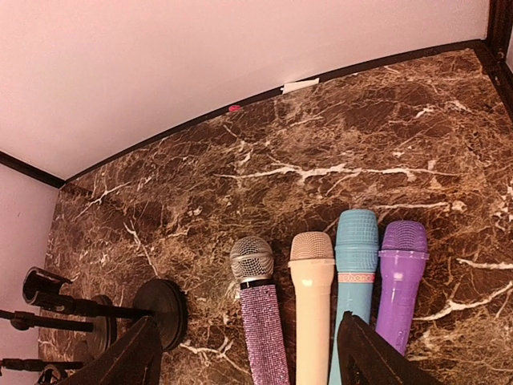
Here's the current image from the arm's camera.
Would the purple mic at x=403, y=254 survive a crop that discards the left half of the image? Yes
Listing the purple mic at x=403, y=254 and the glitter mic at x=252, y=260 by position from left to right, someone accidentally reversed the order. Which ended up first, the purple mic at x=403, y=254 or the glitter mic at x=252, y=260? The purple mic
